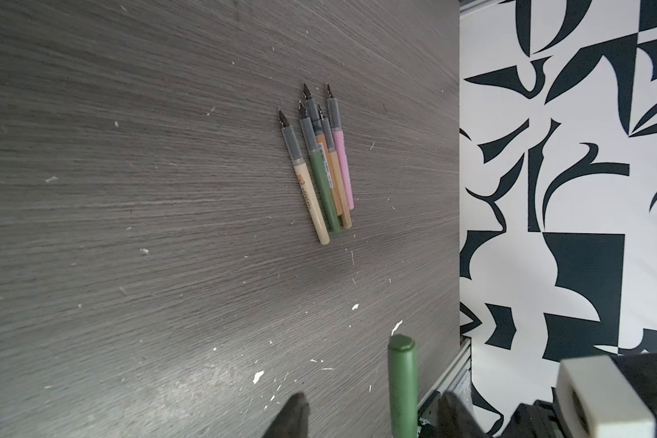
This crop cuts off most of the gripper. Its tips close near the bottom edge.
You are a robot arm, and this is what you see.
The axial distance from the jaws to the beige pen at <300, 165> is 8.3 in.
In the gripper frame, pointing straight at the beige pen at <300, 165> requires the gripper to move up.
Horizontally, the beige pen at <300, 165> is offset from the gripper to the left.
